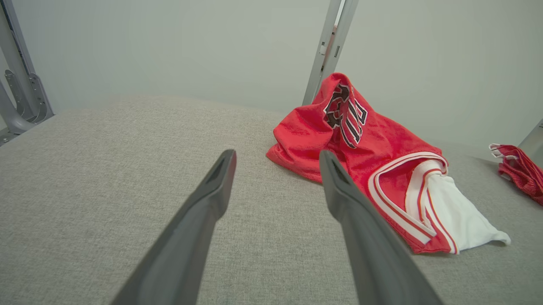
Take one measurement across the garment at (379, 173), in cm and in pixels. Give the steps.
Physical span ≈ 28.0 cm
Opposite edges: (295, 108), (473, 247)
Apparent span = √((473 - 295)² + (247 - 108)²) = 226 px
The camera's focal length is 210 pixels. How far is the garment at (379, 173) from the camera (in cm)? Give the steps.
Depth = focal length × physical span / apparent span = 210 × 28.0 / 226 = 26.0 cm
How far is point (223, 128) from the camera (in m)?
0.352
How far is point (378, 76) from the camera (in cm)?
72.0
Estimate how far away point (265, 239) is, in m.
0.202
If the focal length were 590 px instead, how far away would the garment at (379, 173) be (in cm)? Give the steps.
Depth = focal length × physical span / apparent span = 590 × 28.0 / 226 = 73.1 cm
